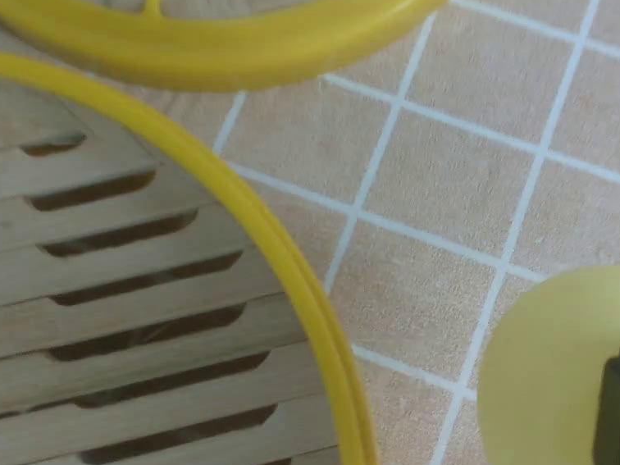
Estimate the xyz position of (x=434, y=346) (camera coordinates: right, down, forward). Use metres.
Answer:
(0.037, 0.034, 0.218)

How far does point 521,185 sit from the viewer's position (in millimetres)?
225

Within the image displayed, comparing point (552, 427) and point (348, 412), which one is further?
point (348, 412)

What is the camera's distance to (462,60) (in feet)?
0.772

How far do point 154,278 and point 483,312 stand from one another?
95 millimetres

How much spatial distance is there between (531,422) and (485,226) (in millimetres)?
110

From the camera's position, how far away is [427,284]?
22.4 cm

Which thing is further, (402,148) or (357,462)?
(402,148)

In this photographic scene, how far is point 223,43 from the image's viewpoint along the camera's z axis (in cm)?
22.3

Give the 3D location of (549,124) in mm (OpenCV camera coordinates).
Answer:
(75, -34, 228)

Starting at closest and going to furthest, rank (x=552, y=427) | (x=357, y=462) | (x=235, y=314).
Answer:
(x=552, y=427) < (x=357, y=462) < (x=235, y=314)

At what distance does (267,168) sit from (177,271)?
4.8 cm

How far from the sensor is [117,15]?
22.5cm

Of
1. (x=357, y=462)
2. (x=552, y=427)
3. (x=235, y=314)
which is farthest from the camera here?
(x=235, y=314)

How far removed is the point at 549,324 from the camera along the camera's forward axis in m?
0.124

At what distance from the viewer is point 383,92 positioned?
0.773 ft

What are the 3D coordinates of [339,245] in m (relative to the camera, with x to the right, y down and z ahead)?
(0.009, 0.004, 0.228)

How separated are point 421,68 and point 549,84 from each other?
41mm

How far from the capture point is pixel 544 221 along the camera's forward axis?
0.727 feet

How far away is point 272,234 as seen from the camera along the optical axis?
0.162 m

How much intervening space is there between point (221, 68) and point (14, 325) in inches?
3.67

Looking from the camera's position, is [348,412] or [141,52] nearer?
[348,412]

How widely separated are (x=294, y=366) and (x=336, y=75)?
3.80 inches
